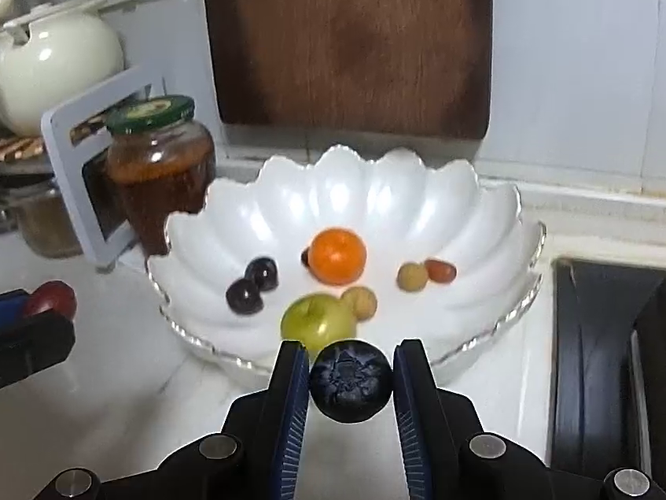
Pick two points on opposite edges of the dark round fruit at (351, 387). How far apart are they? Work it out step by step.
True span ≈ 2.2 cm
Edge pixels: (351, 339), (351, 422)
Apparent span = 422 − 339 = 83 px
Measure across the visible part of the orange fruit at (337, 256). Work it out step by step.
True span ≈ 4.5 cm
Edge pixels: (307, 256), (366, 256)
Apparent span = 366 − 307 = 59 px
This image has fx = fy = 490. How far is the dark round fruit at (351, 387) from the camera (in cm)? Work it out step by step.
Depth = focal length × true span ÷ apparent span = 490 × 2.2 ÷ 83 = 13.0 cm
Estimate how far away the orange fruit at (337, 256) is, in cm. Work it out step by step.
Depth = focal length × true span ÷ apparent span = 490 × 4.5 ÷ 59 = 37.4 cm
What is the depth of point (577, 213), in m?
0.42
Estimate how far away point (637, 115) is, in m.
0.37
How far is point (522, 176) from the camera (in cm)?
44.2
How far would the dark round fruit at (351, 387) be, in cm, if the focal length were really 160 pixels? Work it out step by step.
Depth = focal length × true span ÷ apparent span = 160 × 2.2 ÷ 83 = 4.2 cm
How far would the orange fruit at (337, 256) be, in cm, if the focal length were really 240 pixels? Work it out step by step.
Depth = focal length × true span ÷ apparent span = 240 × 4.5 ÷ 59 = 18.3 cm
